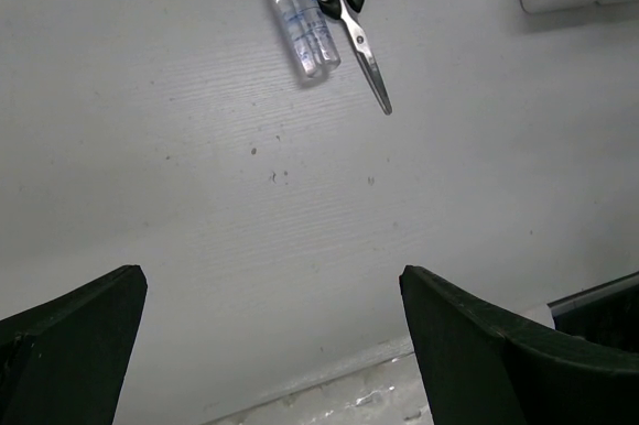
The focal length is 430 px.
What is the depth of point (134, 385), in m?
0.332
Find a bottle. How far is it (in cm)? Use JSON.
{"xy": [302, 20], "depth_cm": 35.4}
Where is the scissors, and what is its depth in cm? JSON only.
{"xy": [344, 0], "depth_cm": 38.7}
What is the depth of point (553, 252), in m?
0.434
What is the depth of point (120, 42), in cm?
34.2
